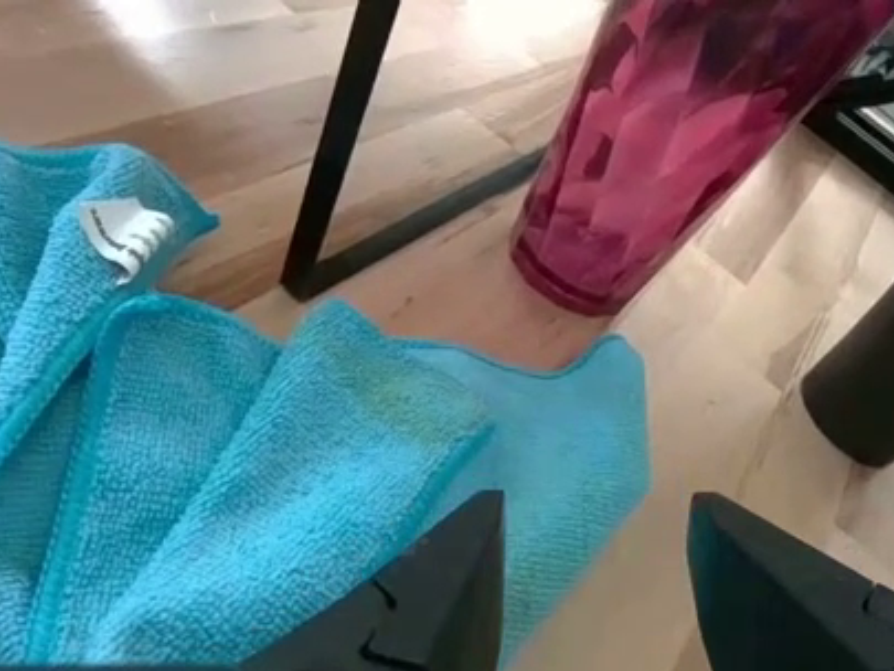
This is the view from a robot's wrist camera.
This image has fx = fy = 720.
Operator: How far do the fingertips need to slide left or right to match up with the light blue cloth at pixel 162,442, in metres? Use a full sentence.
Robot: With respect to the gripper tips, the lateral displacement of the light blue cloth at pixel 162,442 is 0.105 metres to the left.
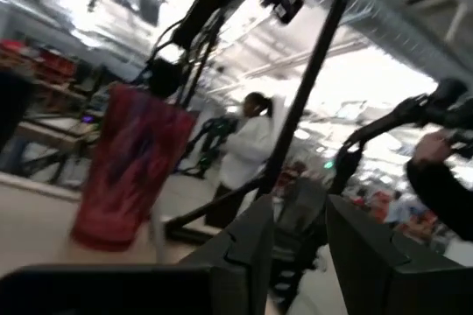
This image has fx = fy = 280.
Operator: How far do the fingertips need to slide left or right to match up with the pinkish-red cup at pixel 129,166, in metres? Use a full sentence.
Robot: With respect to the gripper tips, the lateral displacement of the pinkish-red cup at pixel 129,166 is 0.154 metres to the left.
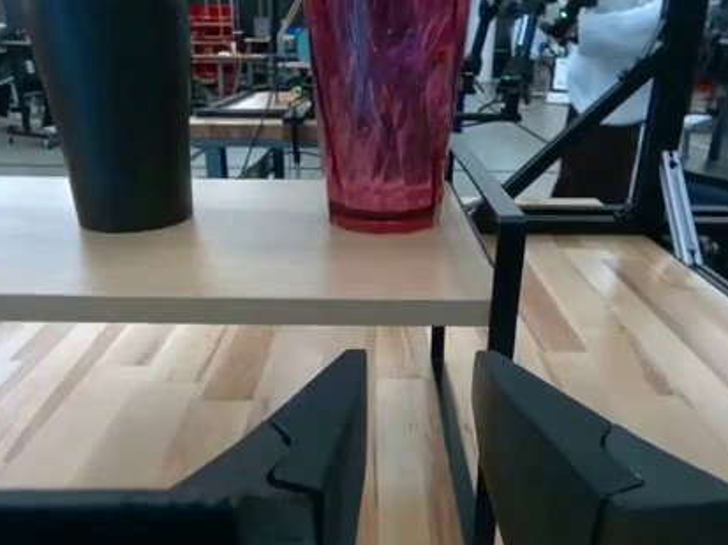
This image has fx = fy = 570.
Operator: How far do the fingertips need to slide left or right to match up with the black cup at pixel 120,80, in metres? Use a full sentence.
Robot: With respect to the gripper tips, the lateral displacement of the black cup at pixel 120,80 is 0.127 metres to the left.
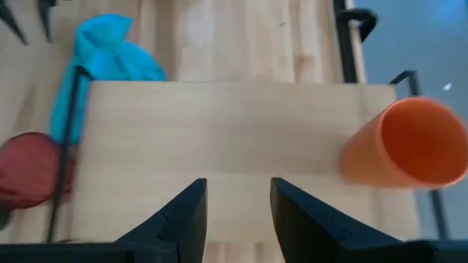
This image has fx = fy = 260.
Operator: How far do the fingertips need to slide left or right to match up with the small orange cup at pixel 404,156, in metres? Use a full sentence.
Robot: With respect to the gripper tips, the lateral displacement of the small orange cup at pixel 404,156 is 0.198 metres to the right.
